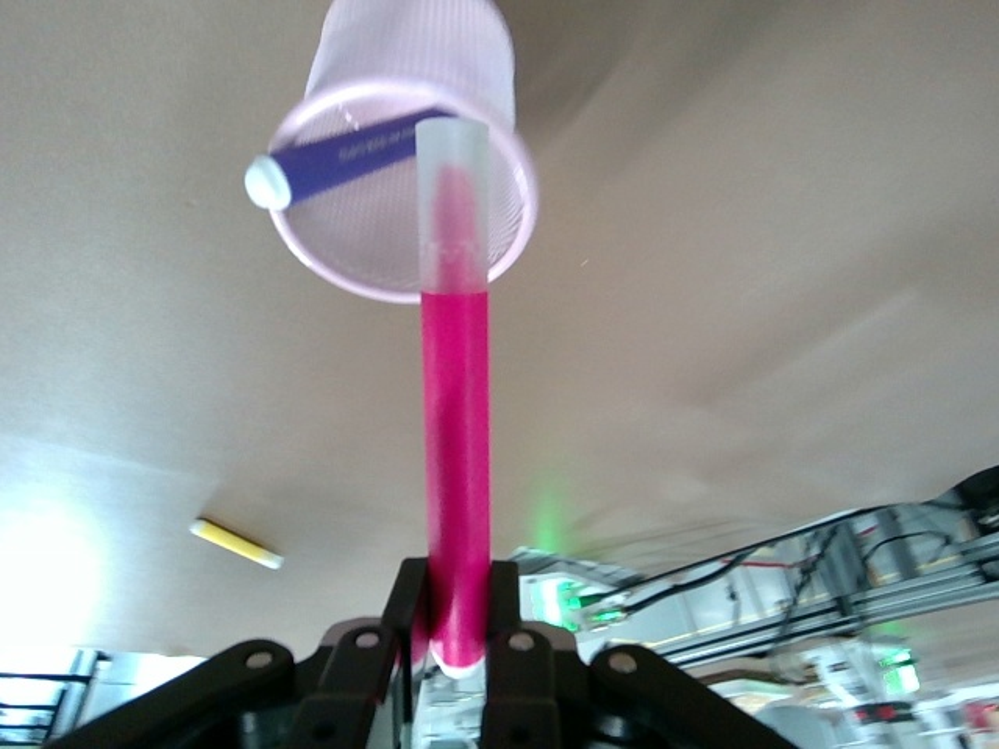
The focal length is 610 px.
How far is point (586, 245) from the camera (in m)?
0.345
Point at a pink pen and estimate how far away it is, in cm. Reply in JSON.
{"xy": [453, 147], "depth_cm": 12.3}
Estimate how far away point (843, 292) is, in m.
0.387
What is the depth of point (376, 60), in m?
0.180
